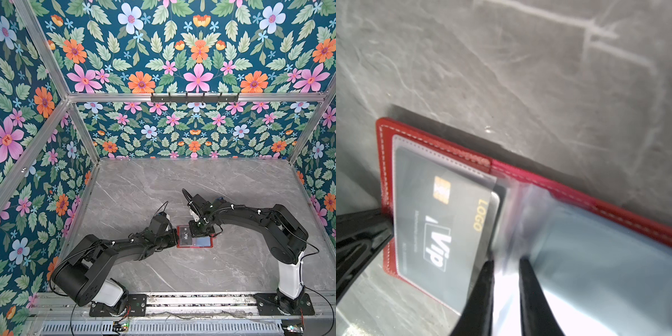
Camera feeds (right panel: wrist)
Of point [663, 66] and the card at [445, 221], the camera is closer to point [663, 66].
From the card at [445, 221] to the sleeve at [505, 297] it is 2 in.
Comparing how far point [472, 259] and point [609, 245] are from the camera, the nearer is point [609, 245].
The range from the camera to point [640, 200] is 3 in.
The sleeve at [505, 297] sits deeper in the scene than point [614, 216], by 1 in.
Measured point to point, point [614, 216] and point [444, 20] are 4 in apart.
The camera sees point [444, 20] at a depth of 3 in.
